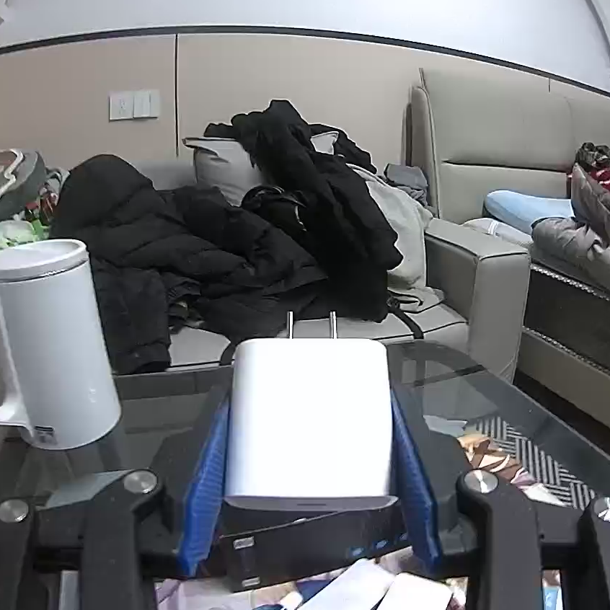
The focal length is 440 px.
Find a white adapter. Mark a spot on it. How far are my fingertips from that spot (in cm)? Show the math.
Where the fingertips would meet: at (310, 397), depth ≈ 13.1 cm
White adapter: at (308, 445), depth ≈ 9.8 cm
Ahead = object depth − fingertip depth = 9.8 − 13.1 = -3.3 cm
Right of the fingertips ≈ 0.0 cm
Down from the fingertips ≈ 0.3 cm
Straight-line distance = √(ahead² + right² + down²) = √((-3.3)² + 0.0² + 0.3²) = 3.3 cm
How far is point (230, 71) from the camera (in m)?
1.377
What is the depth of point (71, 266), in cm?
41.4
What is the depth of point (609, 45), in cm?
188.2
